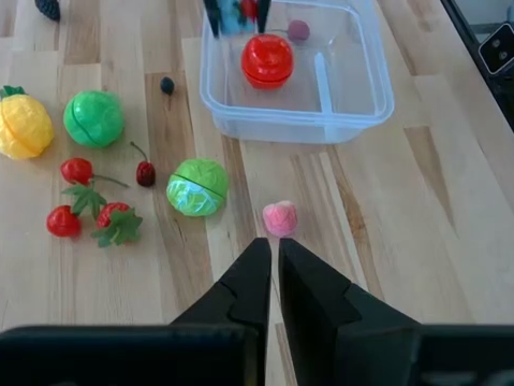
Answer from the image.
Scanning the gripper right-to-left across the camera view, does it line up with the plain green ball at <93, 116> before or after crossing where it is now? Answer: after
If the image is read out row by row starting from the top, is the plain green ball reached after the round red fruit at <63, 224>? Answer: no
